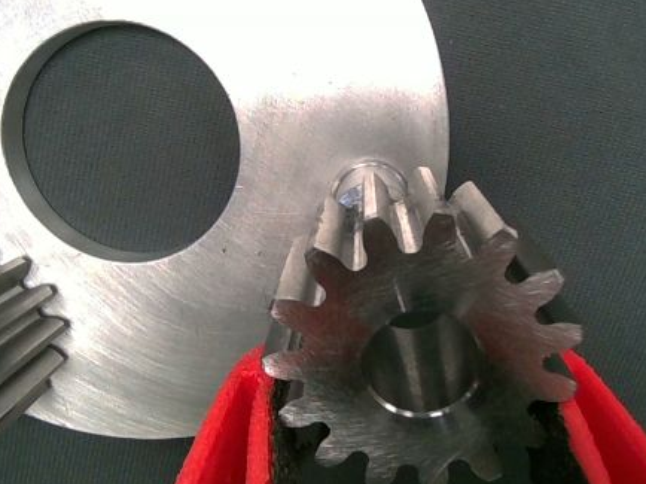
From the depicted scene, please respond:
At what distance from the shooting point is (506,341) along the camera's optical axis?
0.232 feet

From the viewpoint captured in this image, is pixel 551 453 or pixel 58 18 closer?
pixel 551 453

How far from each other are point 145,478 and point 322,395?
3.76 inches

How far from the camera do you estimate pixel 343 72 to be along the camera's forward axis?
0.116 m

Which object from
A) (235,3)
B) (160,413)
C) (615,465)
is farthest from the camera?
(160,413)

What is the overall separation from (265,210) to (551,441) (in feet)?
0.242

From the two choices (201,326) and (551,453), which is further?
(201,326)

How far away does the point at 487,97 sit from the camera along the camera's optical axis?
12.1cm

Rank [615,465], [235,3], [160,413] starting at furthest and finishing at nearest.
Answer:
[160,413], [235,3], [615,465]

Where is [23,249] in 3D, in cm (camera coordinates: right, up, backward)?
(-6.6, -0.2, -13.0)

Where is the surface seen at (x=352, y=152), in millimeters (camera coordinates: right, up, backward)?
(6, 19, -121)

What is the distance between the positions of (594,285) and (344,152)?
6.6 centimetres

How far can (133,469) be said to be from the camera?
0.149 metres

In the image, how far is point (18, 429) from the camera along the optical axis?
5.82 inches

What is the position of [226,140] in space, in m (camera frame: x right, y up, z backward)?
(-0.021, 0.022, -0.126)

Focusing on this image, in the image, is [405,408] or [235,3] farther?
[235,3]

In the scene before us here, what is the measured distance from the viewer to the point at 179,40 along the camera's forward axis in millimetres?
117

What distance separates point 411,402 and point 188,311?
70 mm

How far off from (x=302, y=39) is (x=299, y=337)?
6.7cm

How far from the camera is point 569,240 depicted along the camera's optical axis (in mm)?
129

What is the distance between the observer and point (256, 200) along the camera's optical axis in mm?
125

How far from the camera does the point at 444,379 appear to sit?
7.5 centimetres

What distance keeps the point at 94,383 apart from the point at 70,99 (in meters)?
0.065
